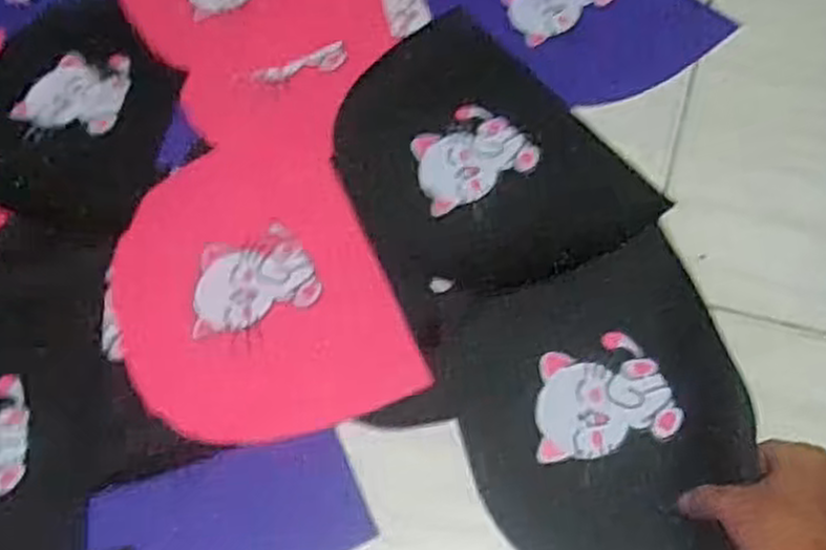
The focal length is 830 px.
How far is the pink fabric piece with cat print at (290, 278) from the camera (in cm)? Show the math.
Edges: (201, 157), (325, 428)
Physical size ≈ 24.0 cm
Size in the image = √((325 - 201)² + (428 - 157)²) = 298 px
Distance = focal length × physical size / size in the image = 830 × 24.0 / 298 = 66.8 cm
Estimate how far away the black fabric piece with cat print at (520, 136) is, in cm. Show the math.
Edges: (373, 65), (585, 262)
Physical size ≈ 25.0 cm
Size in the image = √((585 - 373)² + (262 - 65)²) = 289 px
Distance = focal length × physical size / size in the image = 830 × 25.0 / 289 = 71.8 cm
